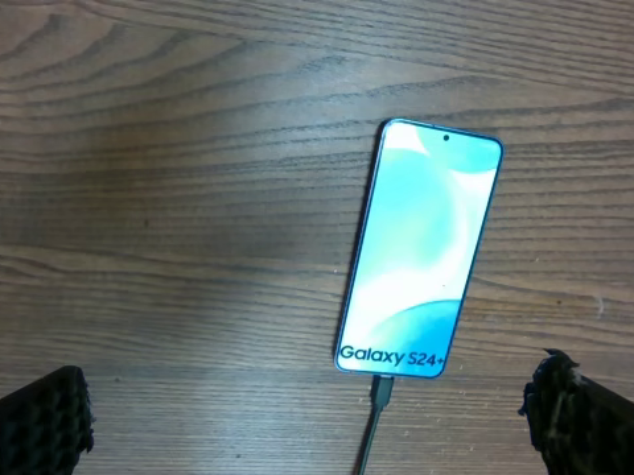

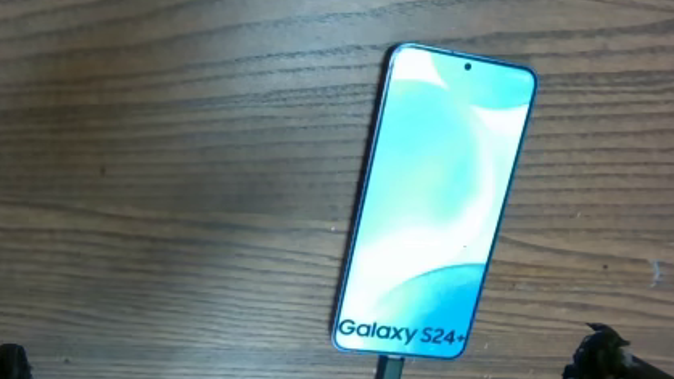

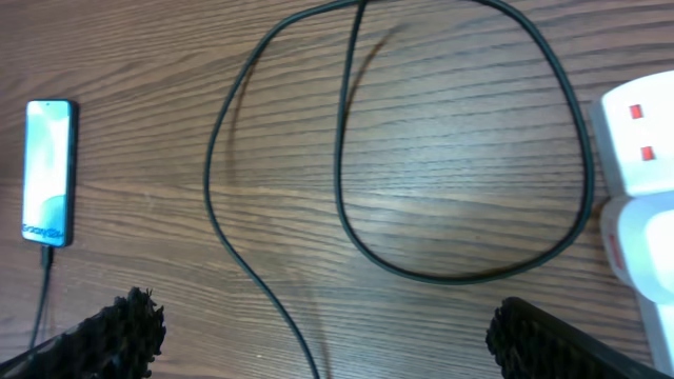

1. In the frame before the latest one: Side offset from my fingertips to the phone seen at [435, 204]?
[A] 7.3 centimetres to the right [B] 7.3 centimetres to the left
[A] 7.3 centimetres to the right
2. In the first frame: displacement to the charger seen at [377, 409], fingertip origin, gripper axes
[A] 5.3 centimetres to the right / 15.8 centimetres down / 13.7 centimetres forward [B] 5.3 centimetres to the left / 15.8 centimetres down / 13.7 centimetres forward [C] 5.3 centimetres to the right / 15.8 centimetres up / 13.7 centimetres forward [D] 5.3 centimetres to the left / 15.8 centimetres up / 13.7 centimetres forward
[A] 5.3 centimetres to the right / 15.8 centimetres down / 13.7 centimetres forward
